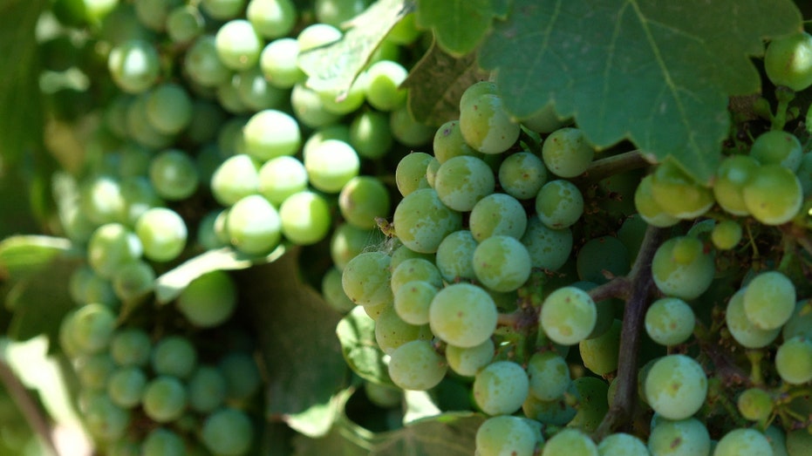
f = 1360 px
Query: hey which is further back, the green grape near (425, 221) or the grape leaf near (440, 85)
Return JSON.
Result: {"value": "grape leaf"}
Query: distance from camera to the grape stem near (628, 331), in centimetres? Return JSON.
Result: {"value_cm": 26.5}
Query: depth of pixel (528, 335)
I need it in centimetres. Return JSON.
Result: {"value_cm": 26.3}
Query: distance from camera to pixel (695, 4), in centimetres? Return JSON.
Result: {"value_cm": 27.7}
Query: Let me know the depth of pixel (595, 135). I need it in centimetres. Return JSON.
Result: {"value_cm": 26.4}
